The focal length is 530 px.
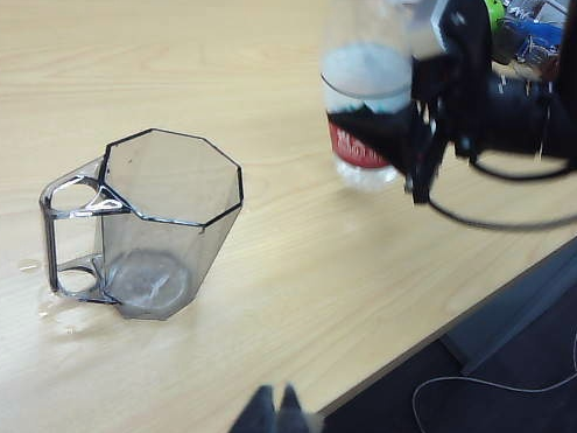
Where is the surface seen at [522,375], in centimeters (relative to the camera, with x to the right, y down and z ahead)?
(68.1, 46.1, 151.9)

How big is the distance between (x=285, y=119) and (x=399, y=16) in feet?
0.751

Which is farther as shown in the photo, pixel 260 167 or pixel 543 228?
pixel 543 228

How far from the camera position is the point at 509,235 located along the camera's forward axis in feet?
1.823

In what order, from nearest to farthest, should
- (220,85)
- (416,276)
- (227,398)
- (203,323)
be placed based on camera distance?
(227,398) → (203,323) → (416,276) → (220,85)

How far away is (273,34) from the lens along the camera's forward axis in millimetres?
702

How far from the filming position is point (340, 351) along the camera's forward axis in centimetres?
38.5

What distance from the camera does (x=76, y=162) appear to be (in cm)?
43.2

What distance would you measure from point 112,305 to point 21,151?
15.7 cm

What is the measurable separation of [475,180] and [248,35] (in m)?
0.337

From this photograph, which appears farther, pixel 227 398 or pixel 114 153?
pixel 227 398

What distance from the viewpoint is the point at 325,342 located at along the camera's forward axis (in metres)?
0.386

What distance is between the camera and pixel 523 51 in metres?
0.920

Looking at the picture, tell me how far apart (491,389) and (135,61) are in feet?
4.300

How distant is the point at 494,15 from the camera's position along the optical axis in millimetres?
904

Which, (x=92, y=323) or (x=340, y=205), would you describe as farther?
(x=340, y=205)

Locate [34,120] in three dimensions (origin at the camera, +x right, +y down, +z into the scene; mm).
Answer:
(-207, -79, 450)

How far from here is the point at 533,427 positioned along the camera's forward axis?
1401mm

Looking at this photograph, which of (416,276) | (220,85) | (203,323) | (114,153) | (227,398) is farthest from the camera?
(220,85)

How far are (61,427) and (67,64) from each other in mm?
348

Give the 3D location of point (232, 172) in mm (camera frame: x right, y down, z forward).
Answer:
(-34, -27, 327)

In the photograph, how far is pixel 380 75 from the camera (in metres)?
0.376

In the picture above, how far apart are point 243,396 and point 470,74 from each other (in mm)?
254
